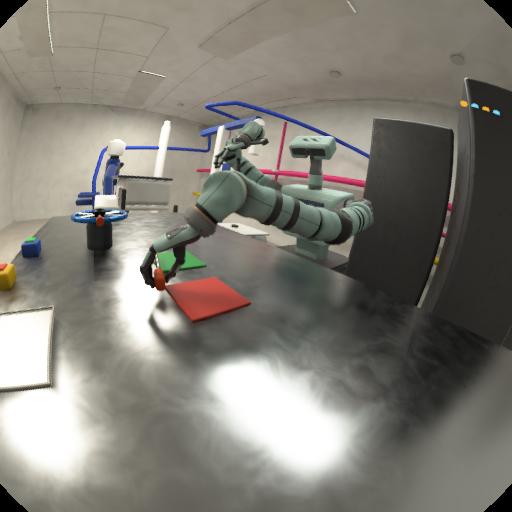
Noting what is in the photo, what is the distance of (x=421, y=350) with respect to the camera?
28.9cm

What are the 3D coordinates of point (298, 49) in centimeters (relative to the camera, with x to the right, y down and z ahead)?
(62.0, -301.1, 188.4)

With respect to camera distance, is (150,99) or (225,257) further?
(150,99)

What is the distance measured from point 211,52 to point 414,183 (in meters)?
3.463

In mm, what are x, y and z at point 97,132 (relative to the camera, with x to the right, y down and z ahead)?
(-4654, -3626, 4016)

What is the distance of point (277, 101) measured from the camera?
3923mm

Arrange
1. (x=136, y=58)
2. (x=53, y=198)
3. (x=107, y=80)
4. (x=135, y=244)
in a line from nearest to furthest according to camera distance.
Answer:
(x=135, y=244)
(x=136, y=58)
(x=107, y=80)
(x=53, y=198)

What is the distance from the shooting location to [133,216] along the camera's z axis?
1.061 meters

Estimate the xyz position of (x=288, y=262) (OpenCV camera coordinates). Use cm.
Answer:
(11.2, 2.2, 70.5)

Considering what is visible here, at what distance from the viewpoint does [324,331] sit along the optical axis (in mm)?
342

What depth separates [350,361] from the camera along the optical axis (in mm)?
268

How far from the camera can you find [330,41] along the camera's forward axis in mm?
1530

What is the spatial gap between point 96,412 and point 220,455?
0.424 ft

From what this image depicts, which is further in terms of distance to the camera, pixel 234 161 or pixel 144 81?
pixel 144 81

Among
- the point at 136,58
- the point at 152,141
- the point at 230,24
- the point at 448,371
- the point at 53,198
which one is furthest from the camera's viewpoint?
the point at 152,141

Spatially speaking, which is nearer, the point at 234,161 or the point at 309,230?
the point at 309,230

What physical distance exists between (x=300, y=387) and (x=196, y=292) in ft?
0.853

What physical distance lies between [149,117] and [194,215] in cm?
715.2

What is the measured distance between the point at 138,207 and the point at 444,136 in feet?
9.197

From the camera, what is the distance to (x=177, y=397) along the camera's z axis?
6.86 inches

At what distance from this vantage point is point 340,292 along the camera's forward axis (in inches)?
20.60

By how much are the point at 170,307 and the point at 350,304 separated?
15.87 inches

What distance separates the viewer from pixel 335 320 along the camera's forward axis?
15.07 inches
